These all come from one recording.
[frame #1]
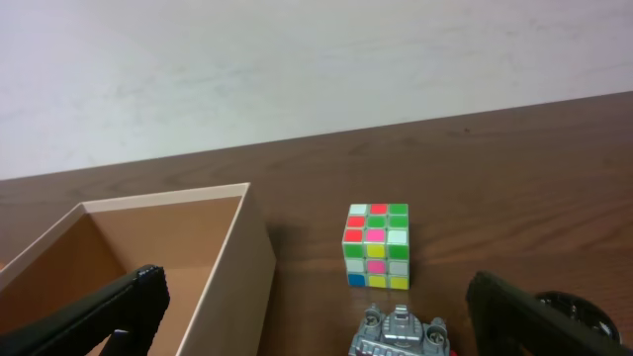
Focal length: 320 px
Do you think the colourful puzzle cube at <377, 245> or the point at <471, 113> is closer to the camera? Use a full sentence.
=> In the comparison between the colourful puzzle cube at <377, 245> and the point at <471, 113>, the closer to the camera is the colourful puzzle cube at <377, 245>.
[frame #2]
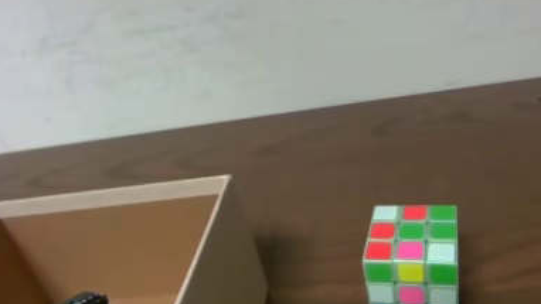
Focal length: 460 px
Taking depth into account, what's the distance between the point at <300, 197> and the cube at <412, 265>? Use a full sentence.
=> In the real scene, the point at <300, 197> and the cube at <412, 265> are separated by 194 millimeters, point to point.
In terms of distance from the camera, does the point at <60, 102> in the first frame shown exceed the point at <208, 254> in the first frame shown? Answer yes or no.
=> Yes.
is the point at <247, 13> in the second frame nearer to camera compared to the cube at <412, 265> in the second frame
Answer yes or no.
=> No.
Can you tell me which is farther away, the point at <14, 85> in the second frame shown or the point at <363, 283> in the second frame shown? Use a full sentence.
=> Between the point at <363, 283> in the second frame shown and the point at <14, 85> in the second frame shown, the one that lies farther from the camera is the point at <14, 85> in the second frame shown.
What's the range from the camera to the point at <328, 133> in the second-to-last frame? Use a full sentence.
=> The point at <328, 133> in the second-to-last frame is at a depth of 613 millimeters.
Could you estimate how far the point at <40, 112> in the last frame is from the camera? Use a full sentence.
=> The camera is separated from the point at <40, 112> in the last frame by 690 millimeters.
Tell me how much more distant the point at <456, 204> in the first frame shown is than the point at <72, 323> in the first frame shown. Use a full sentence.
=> Depth-wise, the point at <456, 204> in the first frame shown exceeds the point at <72, 323> in the first frame shown by 307 millimeters.
